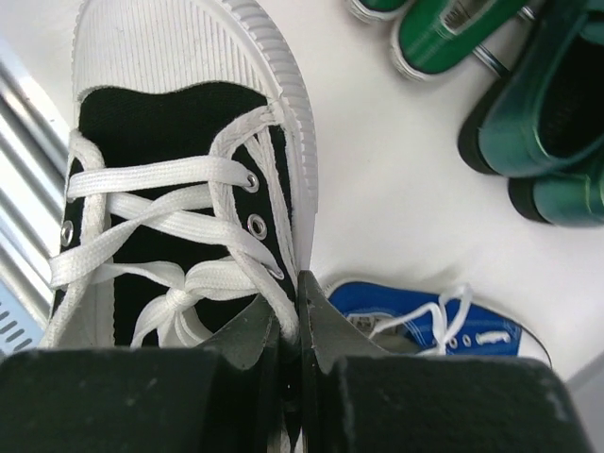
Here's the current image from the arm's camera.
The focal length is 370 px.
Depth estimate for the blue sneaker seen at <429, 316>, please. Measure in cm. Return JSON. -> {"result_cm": 32.4}
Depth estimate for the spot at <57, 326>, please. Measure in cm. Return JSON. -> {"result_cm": 10.5}
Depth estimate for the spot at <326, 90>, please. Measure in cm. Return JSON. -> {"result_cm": 35.9}
